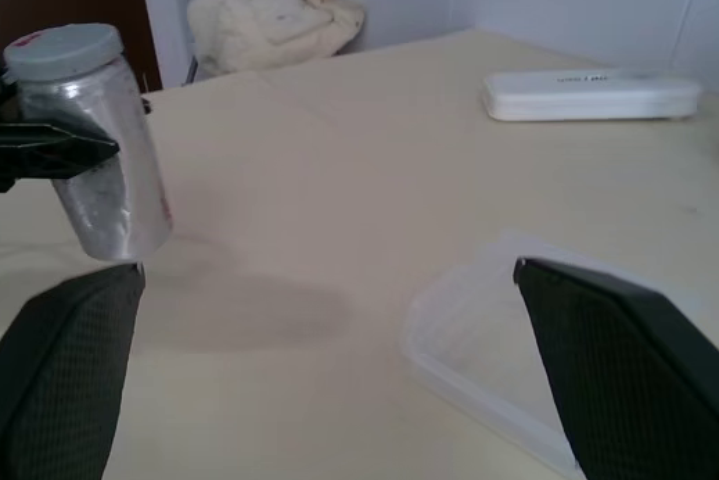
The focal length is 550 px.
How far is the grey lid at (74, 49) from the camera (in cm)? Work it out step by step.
True size ≈ 5.3 cm
Edge pixels: (7, 64), (120, 39)
Apparent size = sqrt((120 - 7)^2 + (64 - 39)^2) = 116 px
Distance from the camera = focal length * true size / apparent size = 550 * 5.3 / 116 = 25.1 cm
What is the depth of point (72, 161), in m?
0.27
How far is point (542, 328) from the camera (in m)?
0.09
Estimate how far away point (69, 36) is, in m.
0.27
